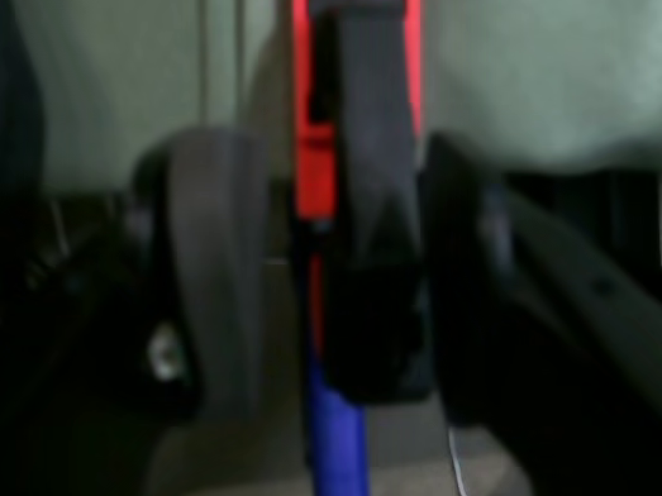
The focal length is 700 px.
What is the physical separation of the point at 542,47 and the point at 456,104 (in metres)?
0.024

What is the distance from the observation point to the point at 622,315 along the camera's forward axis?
7.2cm

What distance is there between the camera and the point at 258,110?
0.516ft

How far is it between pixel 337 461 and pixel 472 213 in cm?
14.5

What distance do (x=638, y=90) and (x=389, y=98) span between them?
72mm

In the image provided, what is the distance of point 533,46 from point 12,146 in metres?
0.117

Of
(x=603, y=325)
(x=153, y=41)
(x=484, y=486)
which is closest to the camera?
(x=603, y=325)

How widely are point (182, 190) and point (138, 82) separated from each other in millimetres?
77

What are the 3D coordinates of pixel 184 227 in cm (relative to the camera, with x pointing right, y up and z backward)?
(-1.8, 0.3, -8.7)

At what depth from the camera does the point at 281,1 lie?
0.153 meters

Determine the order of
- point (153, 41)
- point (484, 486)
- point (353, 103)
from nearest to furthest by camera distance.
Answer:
point (353, 103)
point (153, 41)
point (484, 486)

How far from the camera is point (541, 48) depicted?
0.520 ft

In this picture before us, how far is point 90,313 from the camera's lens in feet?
0.256

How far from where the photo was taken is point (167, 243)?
88 mm

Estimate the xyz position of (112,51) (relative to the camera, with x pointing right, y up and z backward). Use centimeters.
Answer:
(-4.8, 4.3, -15.2)

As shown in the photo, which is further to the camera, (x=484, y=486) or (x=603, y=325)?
(x=484, y=486)

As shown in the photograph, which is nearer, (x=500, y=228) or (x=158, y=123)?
(x=500, y=228)

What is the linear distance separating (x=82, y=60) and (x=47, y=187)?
0.029m

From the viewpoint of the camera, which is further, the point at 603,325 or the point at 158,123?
the point at 158,123

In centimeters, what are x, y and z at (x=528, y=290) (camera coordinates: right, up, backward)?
(2.3, -0.5, -8.0)

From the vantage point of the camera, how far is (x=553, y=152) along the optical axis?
165mm

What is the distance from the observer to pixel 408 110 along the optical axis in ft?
0.418

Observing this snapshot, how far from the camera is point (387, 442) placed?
0.965 metres
